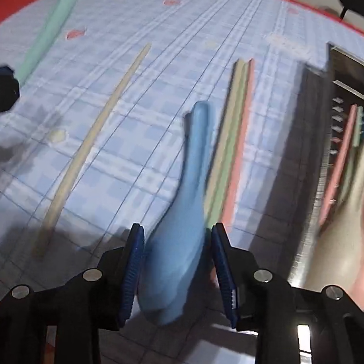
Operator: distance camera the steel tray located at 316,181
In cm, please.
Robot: The steel tray located at 316,181 sits about 12.1 cm away.
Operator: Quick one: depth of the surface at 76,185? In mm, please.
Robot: 153 mm or so.
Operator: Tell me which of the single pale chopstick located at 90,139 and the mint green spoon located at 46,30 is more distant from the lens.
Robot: The single pale chopstick sits farther back.
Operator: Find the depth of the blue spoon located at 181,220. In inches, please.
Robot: Roughly 5.4 in.
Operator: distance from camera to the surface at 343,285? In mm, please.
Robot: Its depth is about 103 mm.
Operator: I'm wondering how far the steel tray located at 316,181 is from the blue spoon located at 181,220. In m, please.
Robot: Around 0.079 m.
